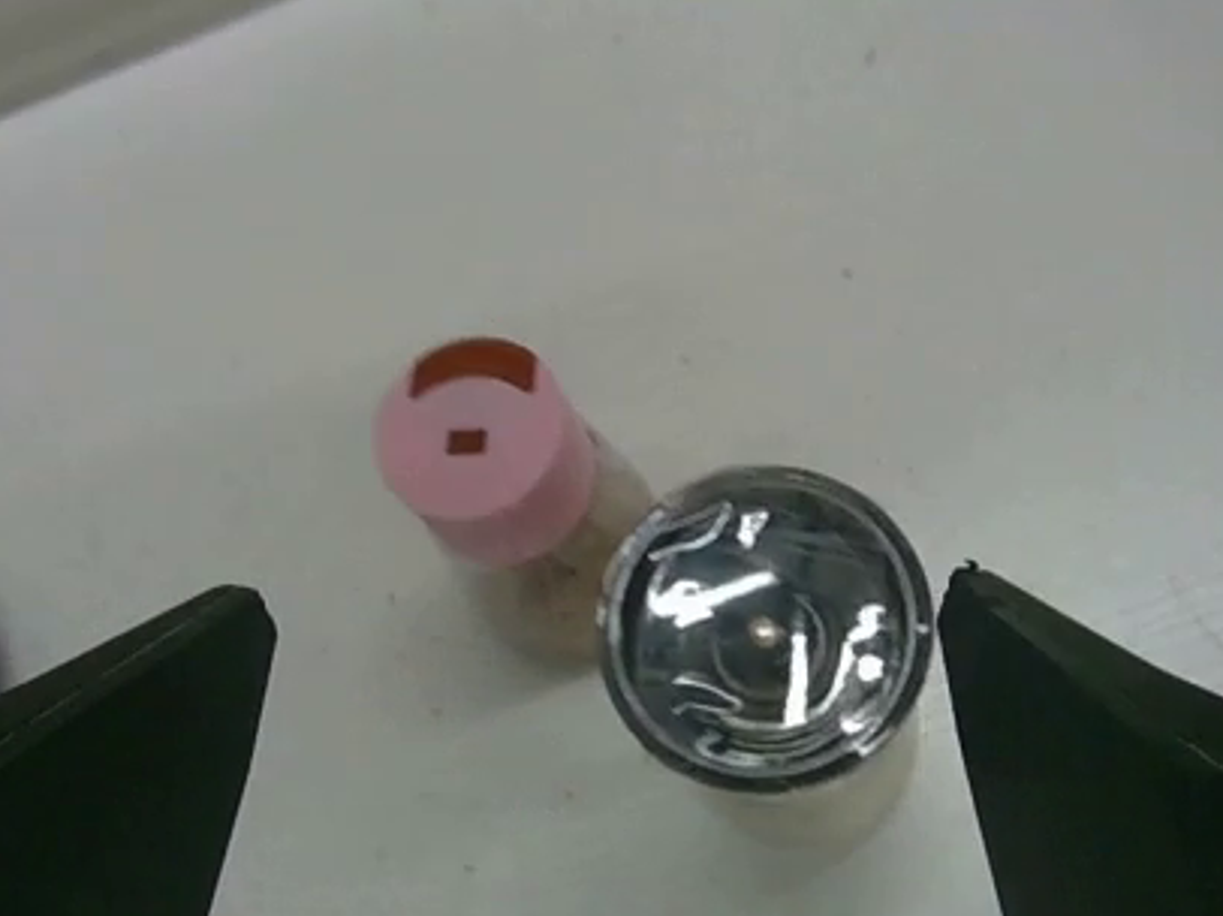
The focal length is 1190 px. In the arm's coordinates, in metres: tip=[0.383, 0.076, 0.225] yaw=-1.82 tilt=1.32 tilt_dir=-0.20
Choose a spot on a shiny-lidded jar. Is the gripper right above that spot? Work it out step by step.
Shiny-lidded jar: at (763, 625)
Where the gripper would land: (702, 735)
Error right in the picture ≈ 0.012 m
Error up in the picture ≈ 0.019 m
Picture right, in the arm's axes = (cos(yaw), sin(yaw)) = (cos(-1.82), sin(-1.82)) = (-0.247, -0.969)
Picture up, in the arm's axes = (-sin(yaw), cos(yaw)) = (0.969, -0.247)
Move = error right * picture right + error up * picture up = 0.012 * (-0.247, -0.969) + 0.019 * (0.969, -0.247) = (0.015, -0.016) m
New position = tip + move = (0.383, 0.076) + (0.015, -0.016) = (0.398, 0.060) m
Distance to move = sqrt(0.015^2 + (-0.016)^2) = 0.022 m
Lined up (within 0.02 m)? 0.022 >= 0.02, so no
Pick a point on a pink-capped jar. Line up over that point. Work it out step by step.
Pink-capped jar: at (480, 450)
Where the gripper would land: (702, 735)
Error right in the picture ≈ -0.052 m
Error up in the picture ≈ 0.071 m
Picture right, in the arm's axes = (cos(yaw), sin(yaw)) = (cos(-1.82), sin(-1.82)) = (-0.247, -0.969)
Picture up, in the arm's axes = (-sin(yaw), cos(yaw)) = (0.969, -0.247)
Move = error right * picture right + error up * picture up = -0.052 * (-0.247, -0.969) + 0.071 * (0.969, -0.247) = (0.082, 0.033) m
New position = tip + move = (0.383, 0.076) + (0.082, 0.033) = (0.465, 0.109) m
Distance to move = sqrt(0.082^2 + 0.033^2) = 0.088 m
Lined up before the move (within 0.02 m)? 0.088 >= 0.02, so no
